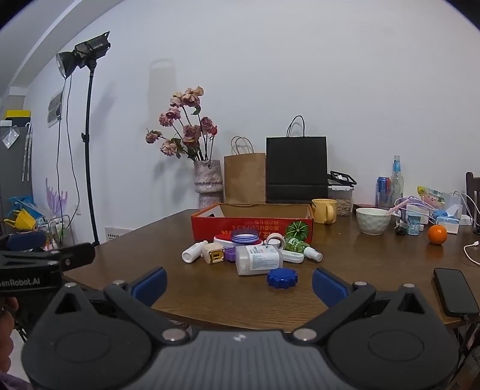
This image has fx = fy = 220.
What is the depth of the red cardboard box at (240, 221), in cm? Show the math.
Actual size ~ 32.9 cm
Endpoints: (191, 221), (312, 223)
Apparent size = sqrt((312 - 191)**2 + (223 - 221)**2) = 121 px
Depth = focal length * actual size / apparent size = 220 * 32.9 / 121 = 59.8 cm
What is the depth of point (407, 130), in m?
0.77
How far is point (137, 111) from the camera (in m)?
1.17
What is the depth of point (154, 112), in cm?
113.7
